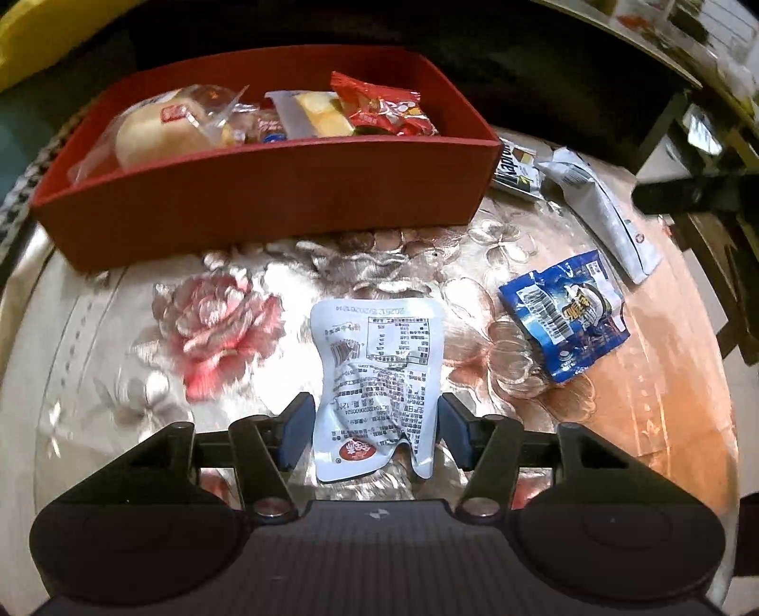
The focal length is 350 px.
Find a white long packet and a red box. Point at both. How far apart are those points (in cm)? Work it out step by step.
White long packet: at (380, 349), depth ≈ 16.0 cm
Red box: at (299, 186), depth ≈ 17.9 cm
Offset across the image ≈ 9.6 cm
Depth offset = 17.9 − 16.0 = 1.9 cm
Straight-line distance = √(offset across the image² + depth offset²) = √(9.6² + 1.9²) = 9.8 cm
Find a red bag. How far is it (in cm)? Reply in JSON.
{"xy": [373, 107], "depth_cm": 20.7}
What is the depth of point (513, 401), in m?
0.180
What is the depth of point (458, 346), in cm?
19.2
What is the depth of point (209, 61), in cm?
22.9
